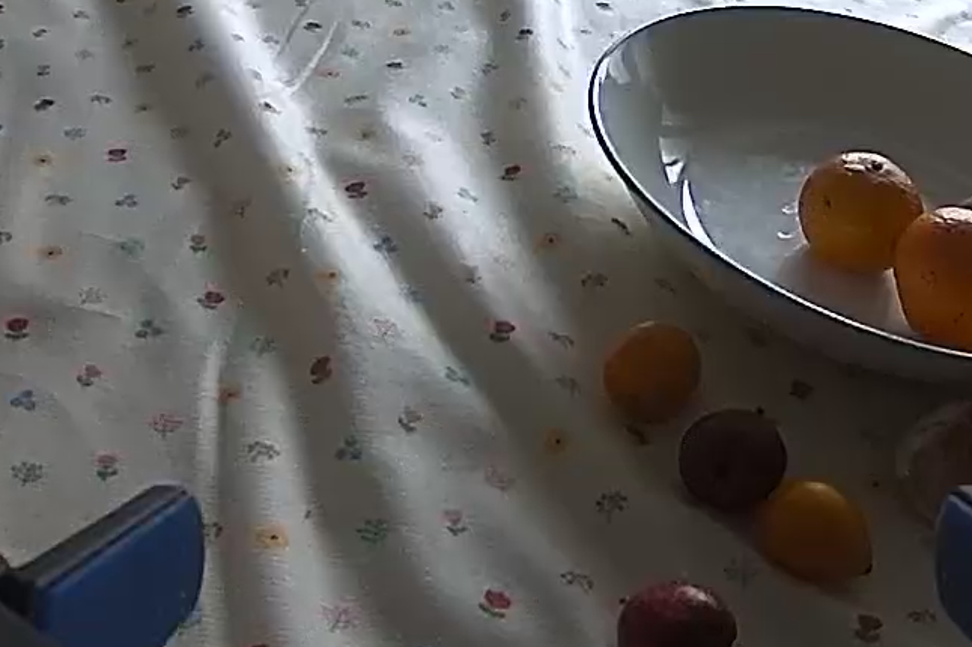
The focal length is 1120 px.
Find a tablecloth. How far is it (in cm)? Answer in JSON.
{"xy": [107, 190], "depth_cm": 32.9}
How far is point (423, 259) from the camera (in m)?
0.324
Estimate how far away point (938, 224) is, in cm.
31.1
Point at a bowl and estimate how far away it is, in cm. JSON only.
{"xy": [739, 69], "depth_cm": 41.1}
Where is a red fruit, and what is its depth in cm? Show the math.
Pixel: (674, 637)
Edges: (617, 641), (736, 641)
Size in pixels = 736 - 617 = 119 px
True size: about 2.4 cm
Depth = focal length * true size / size in pixels = 1120 * 2.4 / 119 = 22.6 cm
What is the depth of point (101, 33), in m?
0.408
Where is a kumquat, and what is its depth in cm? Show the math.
Pixel: (814, 528)
Edges: (788, 574), (847, 498)
Size in pixels = sqrt((847 - 788)^2 + (574 - 498)^2) = 96 px
True size: about 2.2 cm
Depth = focal length * true size / size in pixels = 1120 * 2.2 / 96 = 25.7 cm
